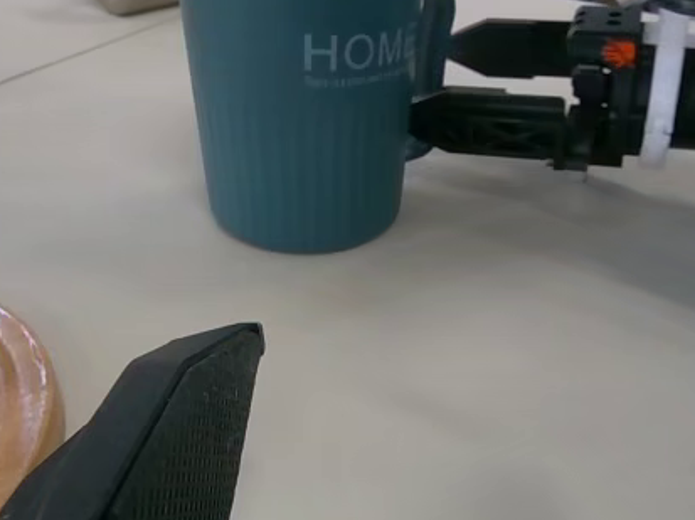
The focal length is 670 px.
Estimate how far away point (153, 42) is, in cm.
40.1
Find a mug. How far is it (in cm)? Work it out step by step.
Location: (308, 88)
Opposite edges: (192, 90), (413, 90)
Apparent span = 413 - 192 = 221 px
True span ≈ 7.2 cm
Depth = focal length * true span / apparent span = 670 * 7.2 / 221 = 21.8 cm
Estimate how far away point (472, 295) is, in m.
0.23
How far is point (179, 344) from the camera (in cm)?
8.5
